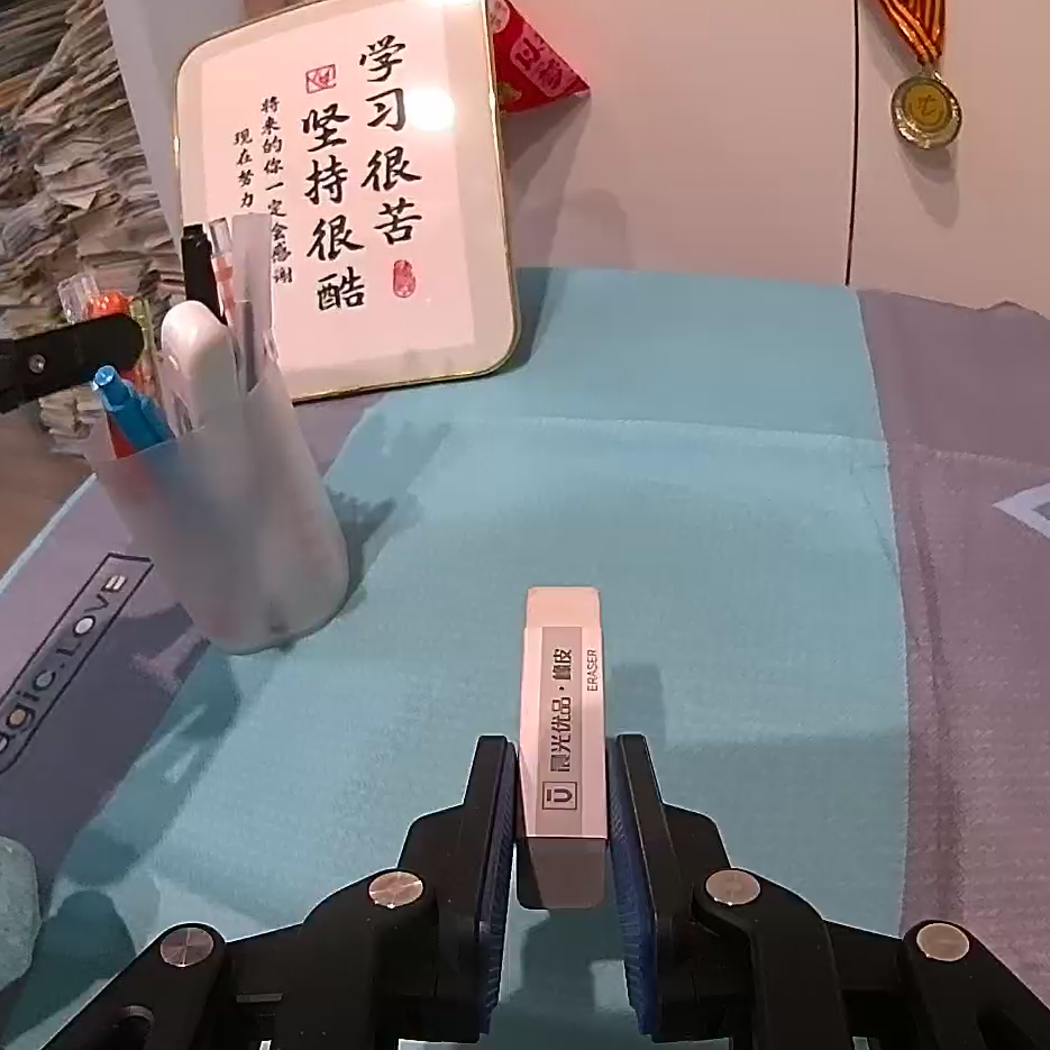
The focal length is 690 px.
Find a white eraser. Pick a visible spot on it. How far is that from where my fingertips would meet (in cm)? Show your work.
Where the fingertips would meet: pixel (565, 768), depth: about 12.9 cm
White eraser: pixel (562, 847), depth: about 11.3 cm
Ahead = object depth - fingertip depth = 11.3 - 12.9 = -1.6 cm
Right of the fingertips: about -0.1 cm
Down from the fingertips: about 1.0 cm
Straight-line distance = sqrt(ahead^2 + right^2 + down^2) = sqrt((-1.6)^2 + (-0.1)^2 + 1.0^2) = 1.9 cm
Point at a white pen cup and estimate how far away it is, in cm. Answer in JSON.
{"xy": [230, 507], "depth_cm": 20.0}
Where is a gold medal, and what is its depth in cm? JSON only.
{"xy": [923, 111], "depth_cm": 39.7}
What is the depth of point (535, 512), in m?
0.277
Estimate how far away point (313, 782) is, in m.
0.201
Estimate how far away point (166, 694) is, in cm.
23.1
